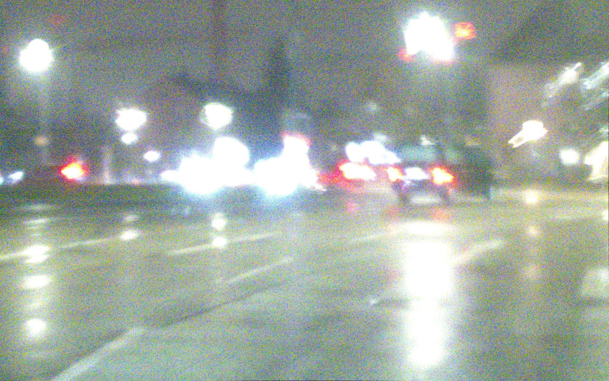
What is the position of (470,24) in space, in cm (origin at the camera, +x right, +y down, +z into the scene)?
(702, -670, 4528)

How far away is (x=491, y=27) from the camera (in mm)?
45222

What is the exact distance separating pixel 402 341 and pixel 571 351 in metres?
1.36

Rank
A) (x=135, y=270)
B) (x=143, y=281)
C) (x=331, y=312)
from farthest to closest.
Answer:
(x=135, y=270)
(x=143, y=281)
(x=331, y=312)

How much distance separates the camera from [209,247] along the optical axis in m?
17.2

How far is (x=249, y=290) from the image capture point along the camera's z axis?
40.2ft

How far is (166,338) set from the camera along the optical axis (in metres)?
9.07

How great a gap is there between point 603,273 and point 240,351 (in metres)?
7.35

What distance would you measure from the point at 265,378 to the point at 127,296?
468cm

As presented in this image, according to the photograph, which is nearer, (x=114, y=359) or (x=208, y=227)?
(x=114, y=359)

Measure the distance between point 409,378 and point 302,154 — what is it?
37977 millimetres

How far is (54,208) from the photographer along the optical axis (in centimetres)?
2745

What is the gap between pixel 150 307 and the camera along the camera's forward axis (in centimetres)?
1095

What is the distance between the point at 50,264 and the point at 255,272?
2.87 m

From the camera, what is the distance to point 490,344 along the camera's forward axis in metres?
9.06

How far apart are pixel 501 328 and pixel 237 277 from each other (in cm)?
436

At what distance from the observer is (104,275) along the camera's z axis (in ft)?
44.6

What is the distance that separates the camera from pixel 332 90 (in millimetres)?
45364

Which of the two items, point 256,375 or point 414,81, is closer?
point 256,375

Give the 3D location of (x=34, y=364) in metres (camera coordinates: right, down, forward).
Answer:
(-1.94, 1.27, 7.86)

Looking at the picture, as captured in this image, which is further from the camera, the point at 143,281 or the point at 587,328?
the point at 143,281

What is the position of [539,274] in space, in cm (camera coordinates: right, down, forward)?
(311, 114, 1424)

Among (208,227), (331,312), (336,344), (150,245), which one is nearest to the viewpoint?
(336,344)
